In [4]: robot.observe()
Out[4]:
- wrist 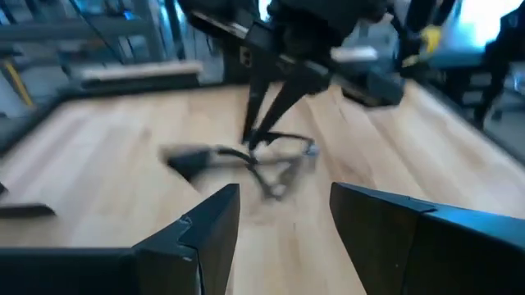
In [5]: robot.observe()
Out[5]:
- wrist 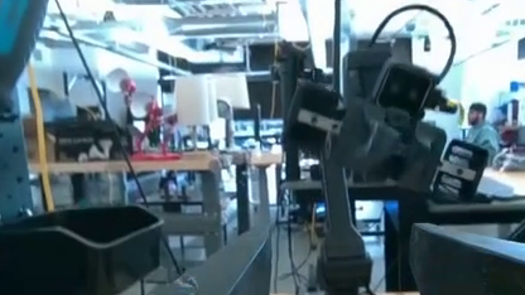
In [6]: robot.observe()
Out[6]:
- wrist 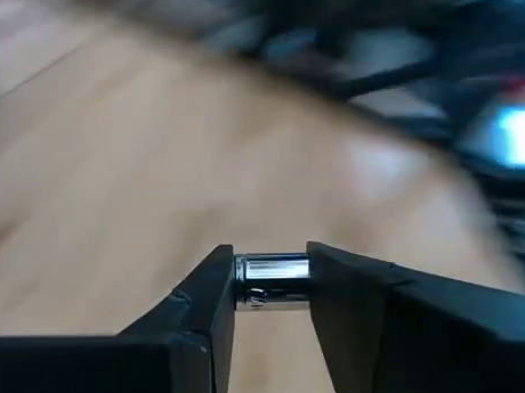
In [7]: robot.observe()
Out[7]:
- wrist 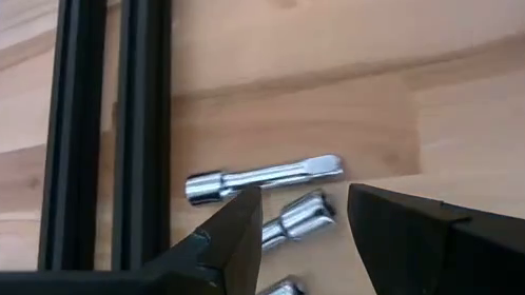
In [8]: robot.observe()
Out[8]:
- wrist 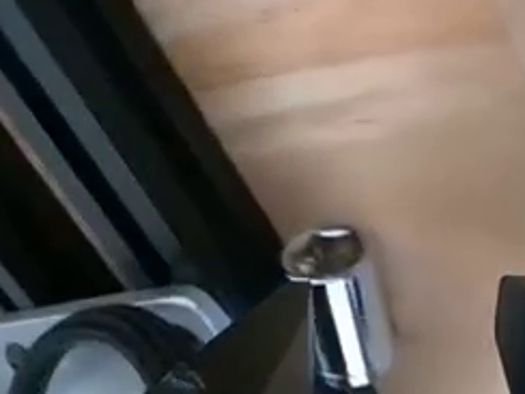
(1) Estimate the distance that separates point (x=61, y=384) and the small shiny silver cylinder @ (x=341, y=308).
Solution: The distance is about 6.6 cm.
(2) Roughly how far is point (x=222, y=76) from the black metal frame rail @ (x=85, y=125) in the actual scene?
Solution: They're about 2.4 cm apart.
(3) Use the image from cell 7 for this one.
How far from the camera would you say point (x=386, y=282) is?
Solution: Its depth is about 7.7 cm.
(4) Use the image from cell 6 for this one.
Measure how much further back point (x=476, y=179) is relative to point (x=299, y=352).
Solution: Around 38.8 cm deeper.
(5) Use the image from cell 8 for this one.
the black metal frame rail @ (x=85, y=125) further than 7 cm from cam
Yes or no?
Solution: Yes
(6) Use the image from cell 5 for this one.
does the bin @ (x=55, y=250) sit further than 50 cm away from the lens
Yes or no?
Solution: No
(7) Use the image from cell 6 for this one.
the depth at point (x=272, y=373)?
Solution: 25.0 cm from the camera.
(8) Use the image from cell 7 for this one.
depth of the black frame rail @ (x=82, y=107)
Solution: About 20.9 cm from the camera.
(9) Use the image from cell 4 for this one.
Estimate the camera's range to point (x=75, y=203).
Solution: Around 32.6 cm.
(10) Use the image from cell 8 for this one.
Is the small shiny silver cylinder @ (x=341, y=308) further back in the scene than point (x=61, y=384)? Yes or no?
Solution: No
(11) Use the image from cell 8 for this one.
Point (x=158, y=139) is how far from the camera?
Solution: About 12.2 cm.
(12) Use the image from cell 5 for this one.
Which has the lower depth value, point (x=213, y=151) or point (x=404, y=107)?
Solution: Should be point (x=404, y=107).
